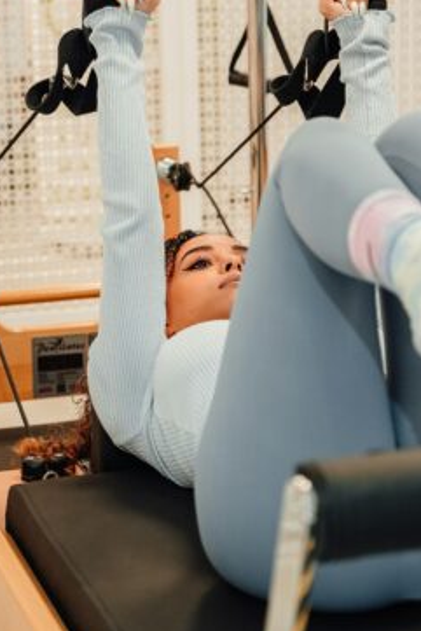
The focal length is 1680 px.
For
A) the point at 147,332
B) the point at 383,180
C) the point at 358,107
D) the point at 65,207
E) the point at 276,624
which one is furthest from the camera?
the point at 65,207

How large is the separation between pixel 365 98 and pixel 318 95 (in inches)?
7.5

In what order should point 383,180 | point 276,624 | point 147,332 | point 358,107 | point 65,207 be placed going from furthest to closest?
point 65,207, point 358,107, point 147,332, point 383,180, point 276,624

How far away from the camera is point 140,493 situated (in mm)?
2237

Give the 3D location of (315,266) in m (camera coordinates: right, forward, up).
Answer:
(0.11, 1.73, 0.05)

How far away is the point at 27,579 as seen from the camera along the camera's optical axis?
2001mm

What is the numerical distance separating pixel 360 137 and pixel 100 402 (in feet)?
2.40

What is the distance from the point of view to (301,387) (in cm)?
173

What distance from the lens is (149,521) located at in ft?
6.97

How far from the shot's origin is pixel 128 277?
2176 millimetres

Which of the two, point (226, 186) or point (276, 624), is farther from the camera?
point (226, 186)

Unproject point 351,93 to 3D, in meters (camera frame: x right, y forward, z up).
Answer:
(0.22, 2.60, 0.34)

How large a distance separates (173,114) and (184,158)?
4.8 inches

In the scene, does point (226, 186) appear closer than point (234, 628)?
No

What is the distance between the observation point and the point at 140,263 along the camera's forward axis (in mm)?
2177

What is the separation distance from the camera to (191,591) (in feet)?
6.18

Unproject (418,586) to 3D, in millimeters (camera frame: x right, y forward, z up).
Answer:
(218, 1789, -284)

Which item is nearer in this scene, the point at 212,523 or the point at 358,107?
the point at 212,523

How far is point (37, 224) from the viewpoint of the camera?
447cm

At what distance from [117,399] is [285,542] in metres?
1.04

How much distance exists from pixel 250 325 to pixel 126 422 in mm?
498

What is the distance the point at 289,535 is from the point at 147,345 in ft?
3.36

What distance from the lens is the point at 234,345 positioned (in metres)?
1.80
